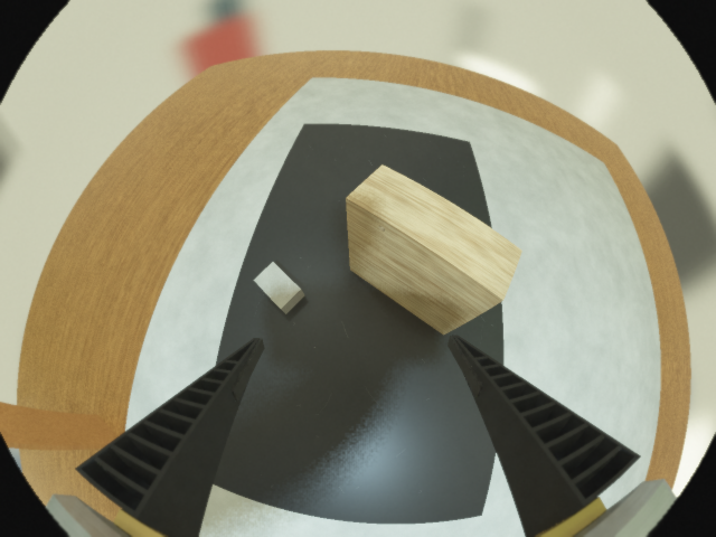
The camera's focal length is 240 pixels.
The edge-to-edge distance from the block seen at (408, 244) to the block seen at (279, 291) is 6.4 cm.
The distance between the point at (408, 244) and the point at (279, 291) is 16.3 cm.
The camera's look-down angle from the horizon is 65 deg.
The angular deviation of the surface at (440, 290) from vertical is 0 deg.
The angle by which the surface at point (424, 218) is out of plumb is 90 deg.
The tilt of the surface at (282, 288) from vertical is 90 deg.
